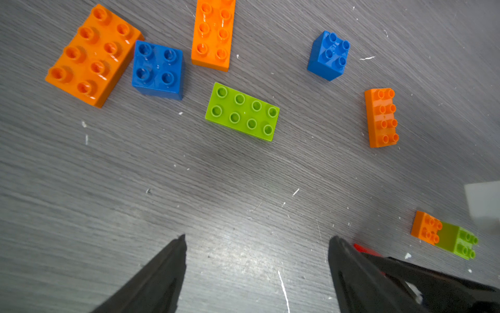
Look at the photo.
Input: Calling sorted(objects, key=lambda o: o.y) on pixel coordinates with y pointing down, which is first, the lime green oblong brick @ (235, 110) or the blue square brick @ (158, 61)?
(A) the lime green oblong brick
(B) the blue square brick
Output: B
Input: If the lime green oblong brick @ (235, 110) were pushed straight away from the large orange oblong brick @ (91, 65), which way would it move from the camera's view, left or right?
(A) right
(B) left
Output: A
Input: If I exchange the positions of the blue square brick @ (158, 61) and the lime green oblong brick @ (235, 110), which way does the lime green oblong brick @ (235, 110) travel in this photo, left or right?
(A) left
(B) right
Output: A
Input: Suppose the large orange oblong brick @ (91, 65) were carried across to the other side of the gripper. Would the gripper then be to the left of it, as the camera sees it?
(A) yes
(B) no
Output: A
